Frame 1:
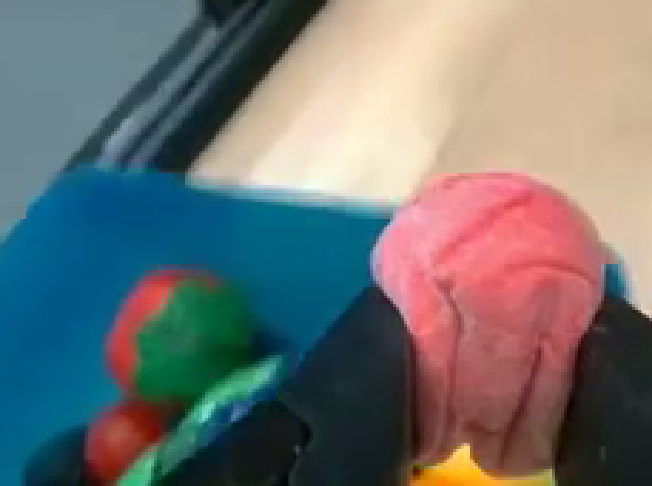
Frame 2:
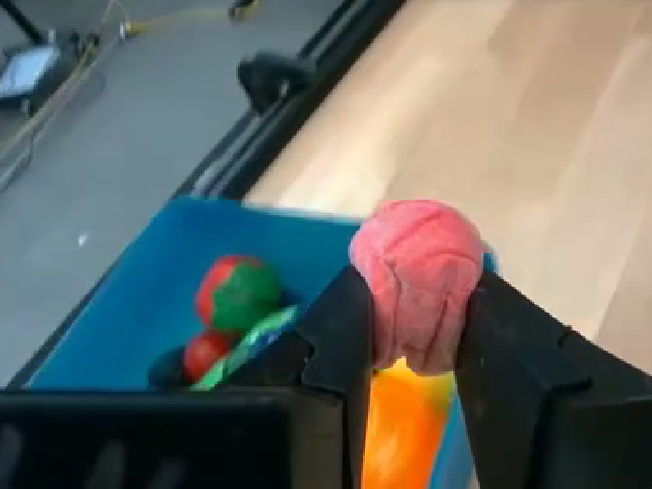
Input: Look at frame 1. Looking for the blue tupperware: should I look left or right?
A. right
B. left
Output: B.
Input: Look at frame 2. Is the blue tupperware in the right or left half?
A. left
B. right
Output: A.
